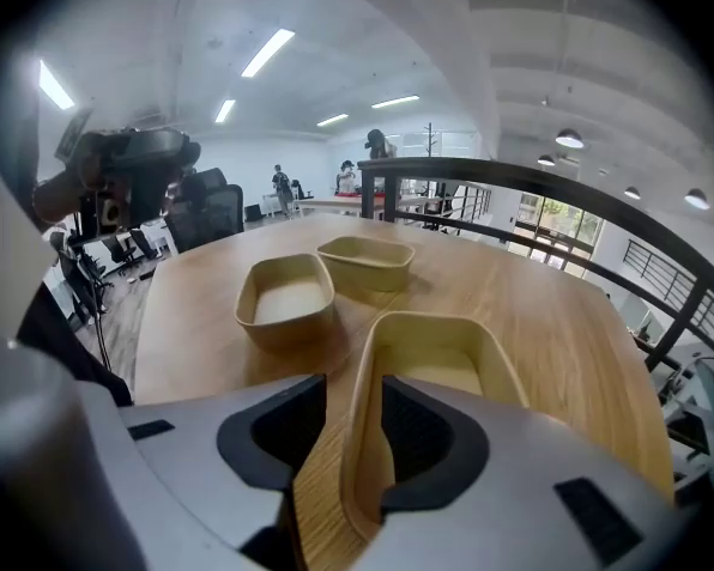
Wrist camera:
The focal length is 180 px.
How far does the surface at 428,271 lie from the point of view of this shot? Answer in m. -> Around 0.347 m.
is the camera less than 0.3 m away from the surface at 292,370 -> Yes.
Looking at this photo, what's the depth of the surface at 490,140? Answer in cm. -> About 331.4 cm from the camera.
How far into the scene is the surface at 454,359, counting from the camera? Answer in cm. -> About 14.7 cm from the camera.
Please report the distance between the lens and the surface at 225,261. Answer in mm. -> It's roughly 417 mm from the lens.
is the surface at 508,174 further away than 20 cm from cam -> Yes.
